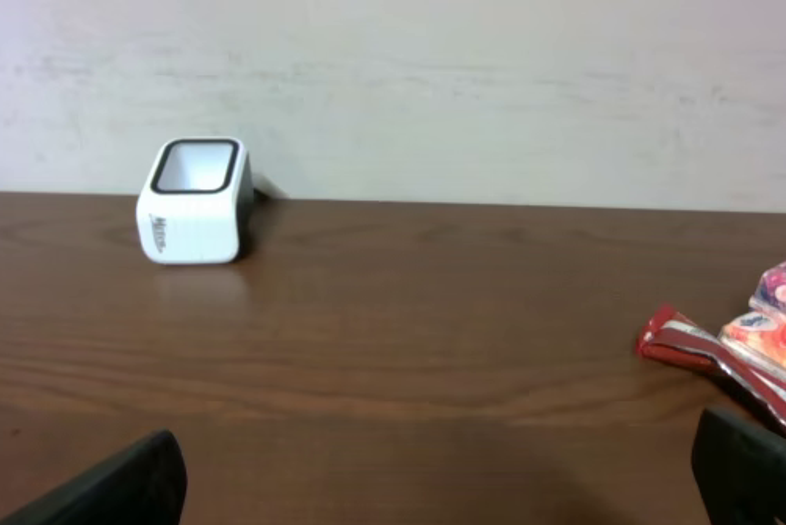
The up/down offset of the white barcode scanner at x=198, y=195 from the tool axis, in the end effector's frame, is 48 mm down.
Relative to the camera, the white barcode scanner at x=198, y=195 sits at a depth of 454 mm.
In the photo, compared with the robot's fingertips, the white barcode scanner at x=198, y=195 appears higher.
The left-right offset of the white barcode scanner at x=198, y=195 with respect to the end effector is 205 mm to the left.
